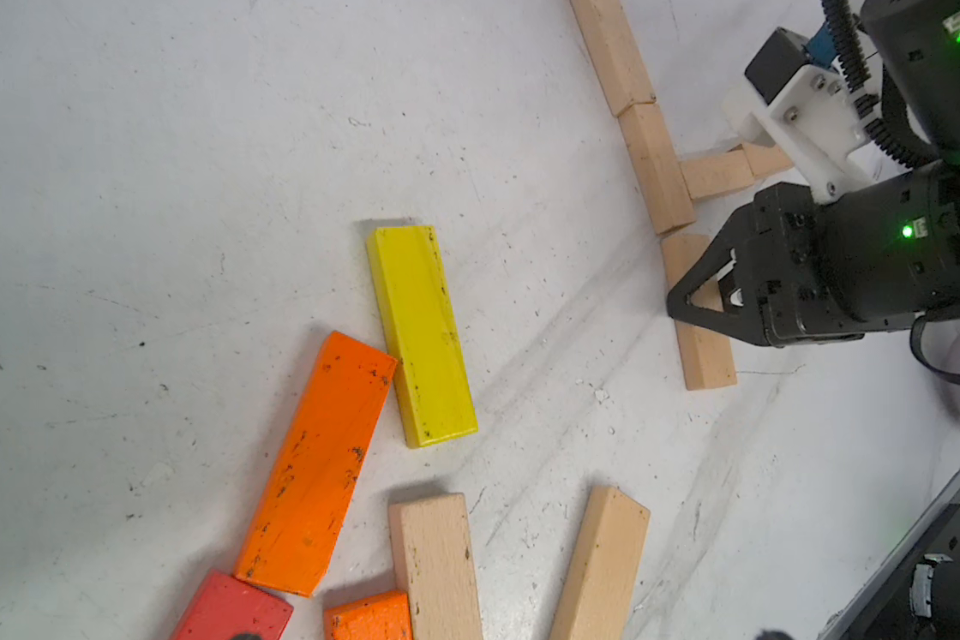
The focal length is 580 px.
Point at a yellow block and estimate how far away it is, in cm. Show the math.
Location: (408, 270)
Endpoints: (399, 228), (443, 440)
Apparent size = sqrt((443 - 399)**2 + (440 - 228)**2) = 217 px
Actual size ~ 8.7 cm
Depth = focal length * actual size / apparent size = 580 * 8.7 / 217 = 23.3 cm
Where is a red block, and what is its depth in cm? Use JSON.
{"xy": [231, 609], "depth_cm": 18.9}
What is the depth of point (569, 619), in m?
0.257
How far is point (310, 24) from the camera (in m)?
0.263
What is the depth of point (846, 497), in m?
0.407
